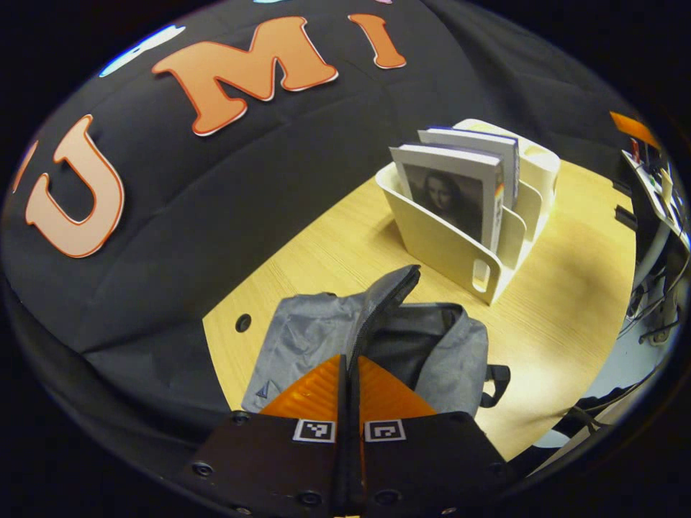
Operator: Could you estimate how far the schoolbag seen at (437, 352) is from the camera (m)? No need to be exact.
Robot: 0.26 m
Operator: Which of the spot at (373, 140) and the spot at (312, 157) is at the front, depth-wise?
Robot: the spot at (312, 157)
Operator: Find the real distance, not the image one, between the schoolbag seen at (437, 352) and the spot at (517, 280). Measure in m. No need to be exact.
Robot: 0.22 m
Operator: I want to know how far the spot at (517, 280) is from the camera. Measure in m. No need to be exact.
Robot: 0.33 m
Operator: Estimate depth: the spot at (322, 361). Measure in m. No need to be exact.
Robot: 0.34 m
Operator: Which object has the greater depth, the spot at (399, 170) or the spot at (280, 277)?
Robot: the spot at (280, 277)
